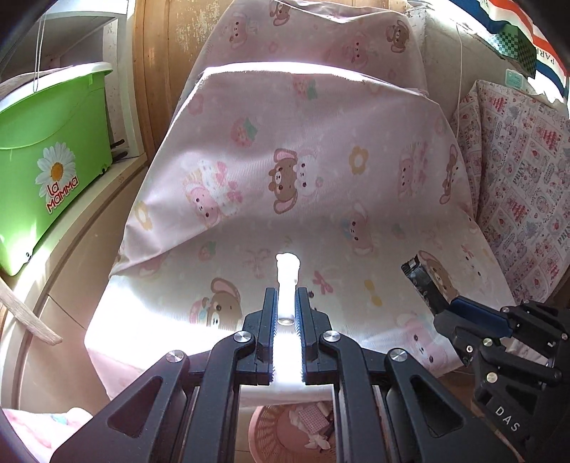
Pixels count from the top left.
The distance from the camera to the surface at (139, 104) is 0.485 m.
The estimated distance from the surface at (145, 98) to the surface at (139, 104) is 0.028 m.
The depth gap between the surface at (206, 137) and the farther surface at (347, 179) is 0.060 m.
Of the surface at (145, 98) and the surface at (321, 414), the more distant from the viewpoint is the surface at (145, 98).
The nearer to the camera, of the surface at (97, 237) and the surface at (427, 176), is the surface at (427, 176).
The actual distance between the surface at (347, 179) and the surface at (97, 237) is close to 0.467 m.
